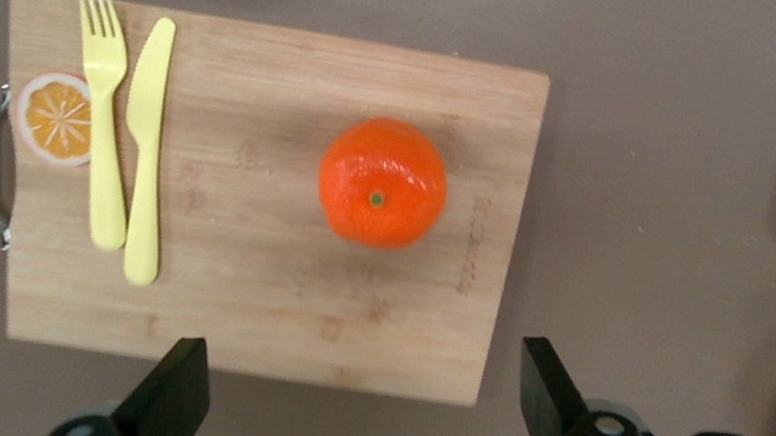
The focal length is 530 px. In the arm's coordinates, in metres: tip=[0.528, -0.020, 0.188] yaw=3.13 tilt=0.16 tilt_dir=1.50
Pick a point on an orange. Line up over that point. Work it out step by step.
Orange: at (381, 170)
Where the gripper would land: (381, 208)
Error right in the picture ≈ 0.001 m
Error up in the picture ≈ 0.020 m
Picture right, in the arm's axes = (cos(yaw), sin(yaw)) = (cos(3.13), sin(3.13)) = (-1.000, 0.012)
Picture up, in the arm's axes = (-sin(yaw), cos(yaw)) = (-0.012, -1.000)
Move = error right · picture right + error up · picture up = 0.001 · (-1.000, 0.012) + 0.020 · (-0.012, -1.000) = (-0.001, -0.020) m
Target = tip + move = (0.528, -0.020) + (-0.001, -0.020) = (0.527, -0.040) m
Distance to move = √((-0.001)² + (-0.020)²) = 0.02002 m
Already lined up (within 0.02 m)? 0.02002 ≥ 0.02, so no
